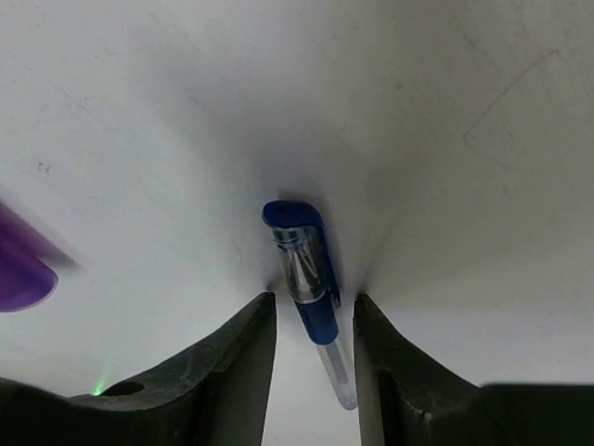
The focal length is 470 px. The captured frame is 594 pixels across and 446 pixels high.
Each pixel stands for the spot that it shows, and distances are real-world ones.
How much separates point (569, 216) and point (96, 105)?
0.10 meters

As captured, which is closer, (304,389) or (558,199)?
(558,199)

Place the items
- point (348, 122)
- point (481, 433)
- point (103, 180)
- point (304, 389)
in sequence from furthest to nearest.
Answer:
point (304, 389), point (103, 180), point (348, 122), point (481, 433)

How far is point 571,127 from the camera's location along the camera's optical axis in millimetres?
82

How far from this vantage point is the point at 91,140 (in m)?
0.10

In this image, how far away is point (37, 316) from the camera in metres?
0.19

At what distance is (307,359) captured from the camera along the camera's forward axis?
0.19 metres

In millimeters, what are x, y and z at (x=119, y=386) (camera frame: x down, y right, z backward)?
(27, -29, -78)

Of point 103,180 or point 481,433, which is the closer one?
point 481,433

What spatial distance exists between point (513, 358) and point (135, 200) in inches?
5.60

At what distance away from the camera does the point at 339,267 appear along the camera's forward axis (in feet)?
0.43

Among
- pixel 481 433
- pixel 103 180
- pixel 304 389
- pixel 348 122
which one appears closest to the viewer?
pixel 481 433

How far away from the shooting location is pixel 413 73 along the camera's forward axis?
0.08 metres

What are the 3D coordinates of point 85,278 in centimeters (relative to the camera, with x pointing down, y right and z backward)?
(1.8, -6.8, -15.4)

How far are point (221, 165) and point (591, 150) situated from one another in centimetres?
7.4

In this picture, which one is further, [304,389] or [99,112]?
[304,389]

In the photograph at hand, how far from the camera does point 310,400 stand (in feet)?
0.78

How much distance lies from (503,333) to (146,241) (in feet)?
0.39

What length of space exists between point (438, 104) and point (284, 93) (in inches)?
1.08

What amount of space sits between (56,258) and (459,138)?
12.1 cm

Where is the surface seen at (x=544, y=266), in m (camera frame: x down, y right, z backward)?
(0.011, 0.065, -0.118)

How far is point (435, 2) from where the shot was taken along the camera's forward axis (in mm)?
68

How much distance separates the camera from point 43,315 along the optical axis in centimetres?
18.5
